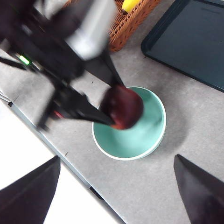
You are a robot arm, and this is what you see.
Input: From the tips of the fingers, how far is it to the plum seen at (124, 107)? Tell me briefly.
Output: The fingertips are 5.6 inches from the plum seen at (124, 107).
